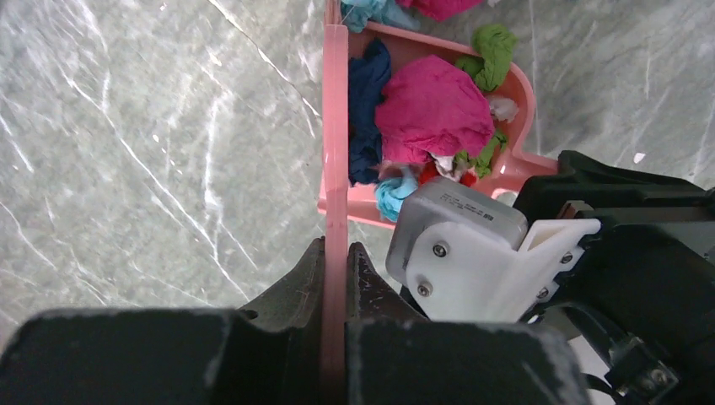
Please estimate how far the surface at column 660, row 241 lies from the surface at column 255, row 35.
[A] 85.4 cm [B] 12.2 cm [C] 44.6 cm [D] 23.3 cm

D

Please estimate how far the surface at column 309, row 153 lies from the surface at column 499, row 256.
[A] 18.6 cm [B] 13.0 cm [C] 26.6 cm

A

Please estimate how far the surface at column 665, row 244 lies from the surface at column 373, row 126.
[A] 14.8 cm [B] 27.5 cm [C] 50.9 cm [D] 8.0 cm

A

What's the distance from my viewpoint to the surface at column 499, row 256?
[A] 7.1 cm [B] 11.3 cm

B

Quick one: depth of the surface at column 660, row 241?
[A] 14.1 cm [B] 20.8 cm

A

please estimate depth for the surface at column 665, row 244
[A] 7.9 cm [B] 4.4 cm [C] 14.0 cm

C

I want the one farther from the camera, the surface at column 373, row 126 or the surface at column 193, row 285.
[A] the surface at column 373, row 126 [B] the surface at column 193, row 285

B

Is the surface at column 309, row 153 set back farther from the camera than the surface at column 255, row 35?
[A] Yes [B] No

A

